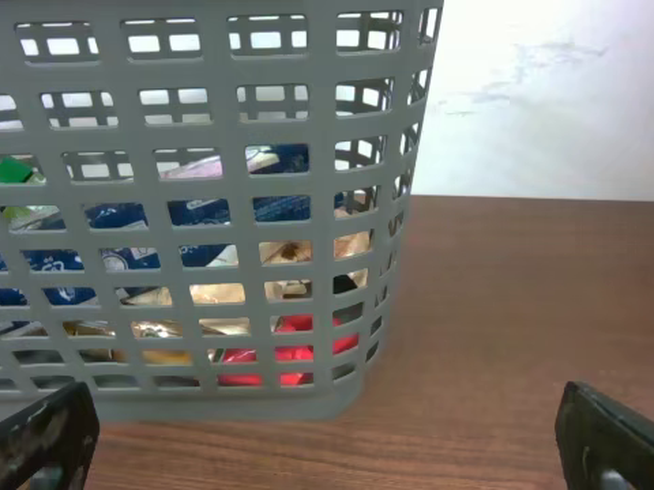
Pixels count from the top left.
1. does the gripper's pointing line pass within 40 mm of the basket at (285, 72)
(Y/N)
N.
2. How much reach is still needed along the approach axis to get level with the basket? Give it in mm. Tell me briefly.
Approx. 95 mm.
